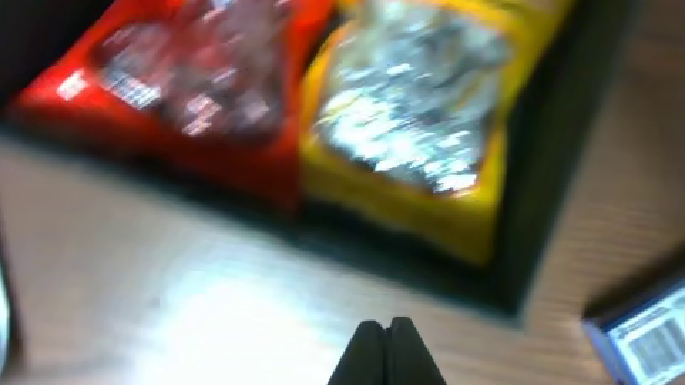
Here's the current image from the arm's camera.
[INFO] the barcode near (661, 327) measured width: 2.4 cm
